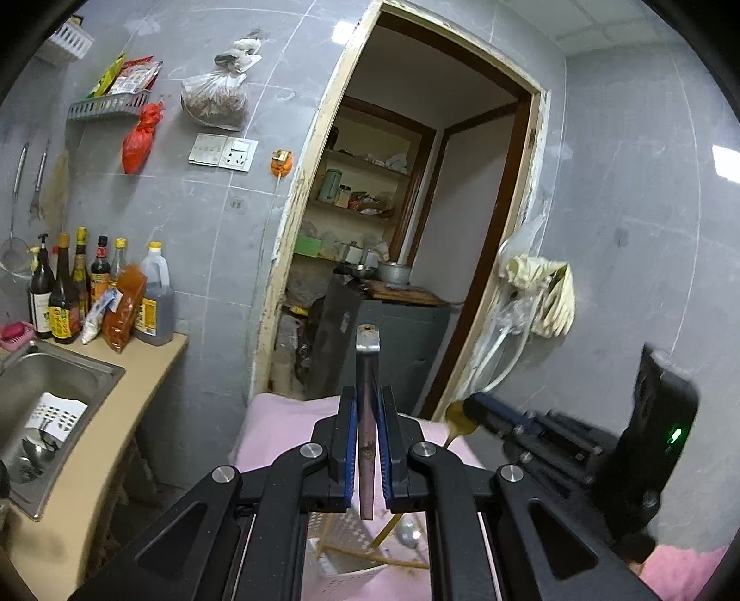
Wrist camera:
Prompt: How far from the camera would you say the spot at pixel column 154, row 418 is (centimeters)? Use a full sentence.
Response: The spot at pixel column 154, row 418 is at a depth of 73.3 centimeters.

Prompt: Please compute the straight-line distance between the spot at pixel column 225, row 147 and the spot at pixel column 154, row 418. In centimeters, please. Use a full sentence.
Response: The spot at pixel column 225, row 147 and the spot at pixel column 154, row 418 sit about 86.9 centimeters from each other.

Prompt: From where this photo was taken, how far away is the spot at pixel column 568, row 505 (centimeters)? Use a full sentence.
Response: Looking through the camera, the spot at pixel column 568, row 505 is about 9.6 centimeters away.

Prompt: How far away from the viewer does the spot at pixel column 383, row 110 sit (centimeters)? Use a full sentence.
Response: The estimated depth of the spot at pixel column 383, row 110 from the camera is 164.5 centimeters.

